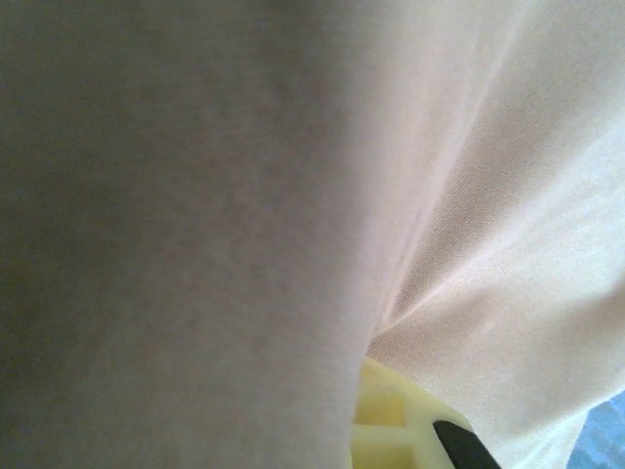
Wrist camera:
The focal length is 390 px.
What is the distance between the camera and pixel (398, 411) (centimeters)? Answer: 7.1 centimeters.
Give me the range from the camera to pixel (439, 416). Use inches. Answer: 2.7 inches.
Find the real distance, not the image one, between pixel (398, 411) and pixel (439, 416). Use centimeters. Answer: 0.7 centimeters.
